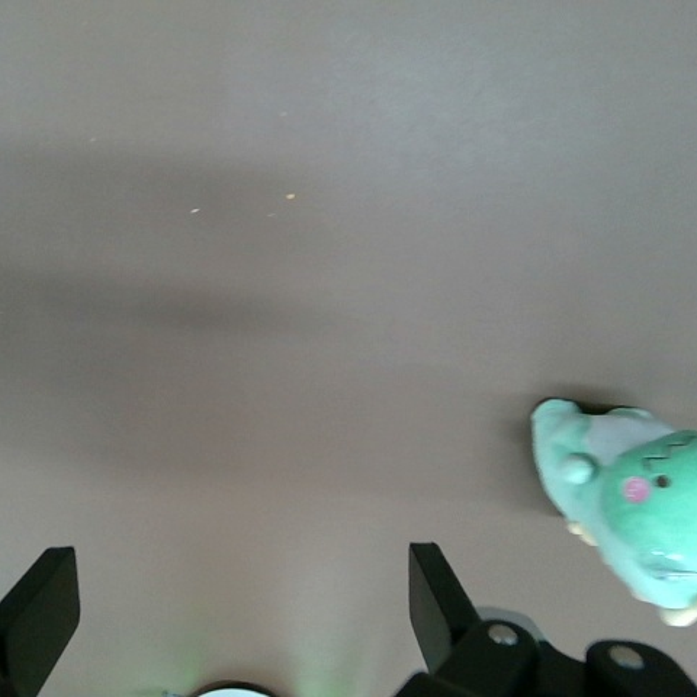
(1) Which way should I jog the tool to line it up with the green plush toy located at [648, 501], left or right?
Solution: Right
(2) What is the forward (approach-axis) distance from the jaw tips to the green plush toy located at [648, 501]?
Solution: 195 mm
